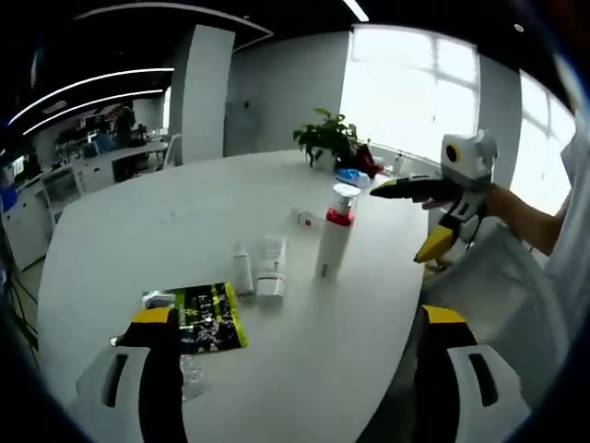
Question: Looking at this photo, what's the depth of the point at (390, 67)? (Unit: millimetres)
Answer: 1676 millimetres, roughly.

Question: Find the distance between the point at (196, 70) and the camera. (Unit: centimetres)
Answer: Looks like 180.1 centimetres.

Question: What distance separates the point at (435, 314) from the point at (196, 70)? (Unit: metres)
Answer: roughly 3.109 metres

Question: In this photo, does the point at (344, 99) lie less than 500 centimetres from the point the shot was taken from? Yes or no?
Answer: Yes.

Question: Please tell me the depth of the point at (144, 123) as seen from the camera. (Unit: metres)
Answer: The depth is 3.473 metres.

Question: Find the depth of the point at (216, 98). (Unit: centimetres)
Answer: 228.2 centimetres from the camera.

